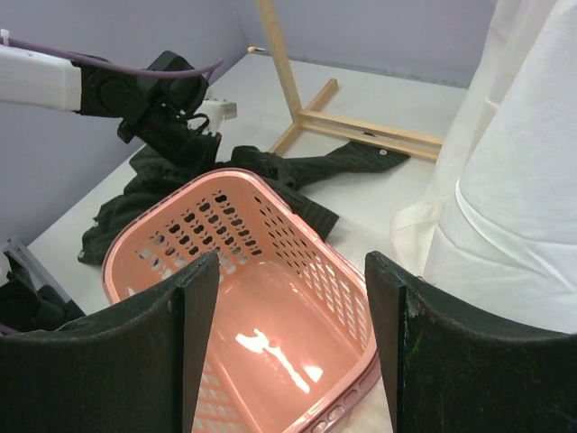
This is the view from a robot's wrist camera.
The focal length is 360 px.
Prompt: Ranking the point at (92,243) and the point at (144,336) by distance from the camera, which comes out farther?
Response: The point at (92,243), it's more distant.

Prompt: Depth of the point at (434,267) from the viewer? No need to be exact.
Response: Approximately 247 mm.

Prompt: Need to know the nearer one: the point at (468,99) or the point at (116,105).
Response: The point at (116,105) is nearer.

